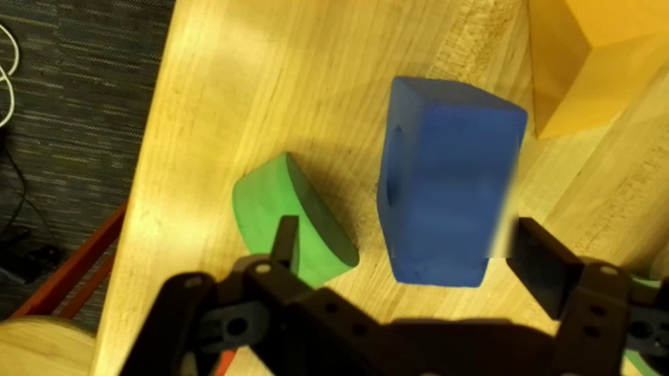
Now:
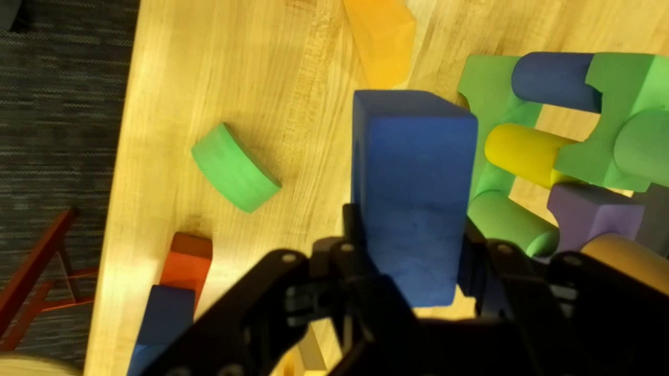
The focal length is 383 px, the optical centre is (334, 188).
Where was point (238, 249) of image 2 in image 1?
hidden
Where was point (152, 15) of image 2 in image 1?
out of view
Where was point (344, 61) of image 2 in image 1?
[502, 79]
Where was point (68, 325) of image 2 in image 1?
hidden
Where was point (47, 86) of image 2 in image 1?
[154, 54]
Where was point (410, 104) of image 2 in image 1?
moved
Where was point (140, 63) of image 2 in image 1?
[177, 48]
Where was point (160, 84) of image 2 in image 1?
[202, 83]
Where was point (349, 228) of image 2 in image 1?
on the gripper
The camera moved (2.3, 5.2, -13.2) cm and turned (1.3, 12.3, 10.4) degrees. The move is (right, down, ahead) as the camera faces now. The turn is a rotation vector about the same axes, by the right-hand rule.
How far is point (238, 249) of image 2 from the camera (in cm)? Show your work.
In image 1: hidden, so can't triangulate
Depth ≈ 38.7 cm
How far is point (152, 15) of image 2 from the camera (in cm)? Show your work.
In image 1: out of view, so can't triangulate
Depth ≈ 29.7 cm
